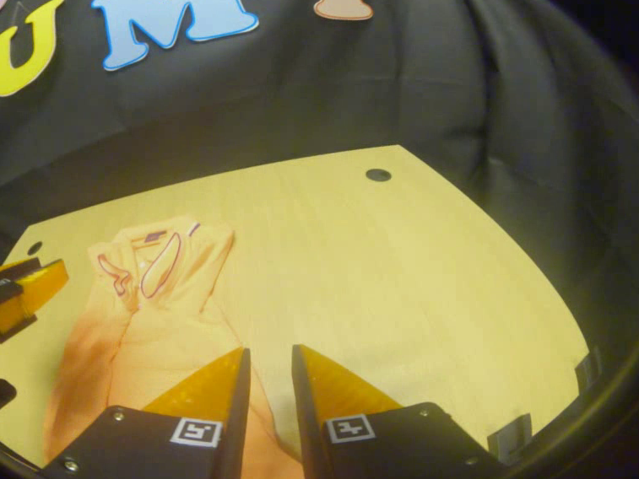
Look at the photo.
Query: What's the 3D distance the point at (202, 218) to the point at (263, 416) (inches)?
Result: 15.0 inches
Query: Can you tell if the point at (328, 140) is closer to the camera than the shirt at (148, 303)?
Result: no
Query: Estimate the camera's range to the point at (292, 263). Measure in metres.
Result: 0.359 metres
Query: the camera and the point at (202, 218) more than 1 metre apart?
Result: no
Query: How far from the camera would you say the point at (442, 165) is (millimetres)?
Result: 693 millimetres
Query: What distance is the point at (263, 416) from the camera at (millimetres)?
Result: 197 millimetres
